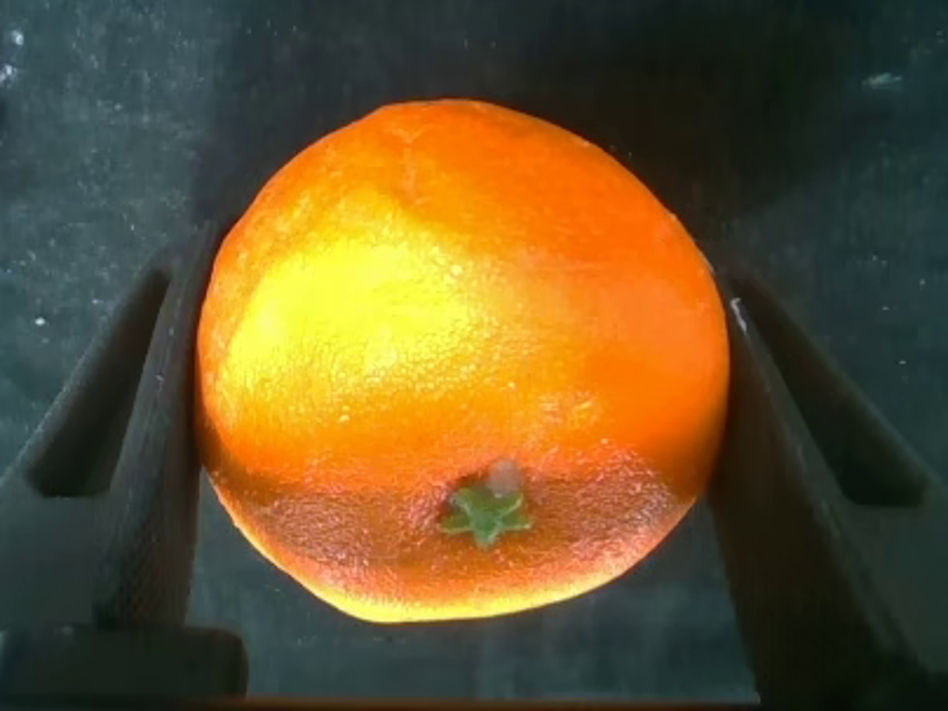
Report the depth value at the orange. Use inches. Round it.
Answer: 3 in
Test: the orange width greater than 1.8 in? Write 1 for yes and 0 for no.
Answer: 1
